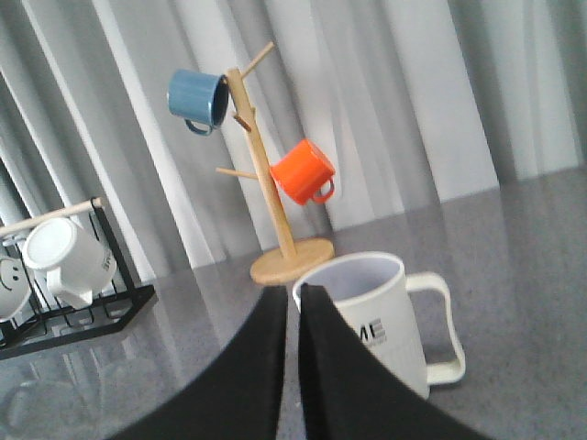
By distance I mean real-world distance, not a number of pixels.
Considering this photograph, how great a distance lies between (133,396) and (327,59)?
550 millimetres

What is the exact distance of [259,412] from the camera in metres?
0.06

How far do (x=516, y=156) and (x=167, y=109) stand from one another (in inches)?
22.96

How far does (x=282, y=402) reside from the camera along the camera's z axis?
377mm

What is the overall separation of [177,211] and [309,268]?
0.984ft

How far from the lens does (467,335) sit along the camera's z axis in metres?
0.39

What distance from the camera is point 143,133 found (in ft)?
2.56

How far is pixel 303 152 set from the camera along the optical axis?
643mm

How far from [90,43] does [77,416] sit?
0.60 meters

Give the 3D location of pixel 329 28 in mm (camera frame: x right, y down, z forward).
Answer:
(62, -285, 716)

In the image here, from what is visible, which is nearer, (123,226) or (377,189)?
(377,189)

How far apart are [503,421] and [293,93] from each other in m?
0.58

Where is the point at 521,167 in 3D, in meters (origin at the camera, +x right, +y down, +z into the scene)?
(0.372, -0.068, 0.734)

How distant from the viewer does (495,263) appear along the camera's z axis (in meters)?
0.50

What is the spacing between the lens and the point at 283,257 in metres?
0.69

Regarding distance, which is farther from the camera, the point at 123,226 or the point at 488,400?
the point at 123,226

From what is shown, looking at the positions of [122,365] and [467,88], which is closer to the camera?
[122,365]

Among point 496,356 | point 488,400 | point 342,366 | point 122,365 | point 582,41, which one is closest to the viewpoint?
point 342,366

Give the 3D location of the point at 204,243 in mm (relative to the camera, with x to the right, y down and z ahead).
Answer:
(-157, 63, 828)

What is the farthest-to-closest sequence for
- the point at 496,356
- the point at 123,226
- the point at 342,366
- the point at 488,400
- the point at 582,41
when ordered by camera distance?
the point at 123,226, the point at 582,41, the point at 496,356, the point at 488,400, the point at 342,366

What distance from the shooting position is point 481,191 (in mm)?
740

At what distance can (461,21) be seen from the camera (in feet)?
2.24

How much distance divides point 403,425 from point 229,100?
0.69m
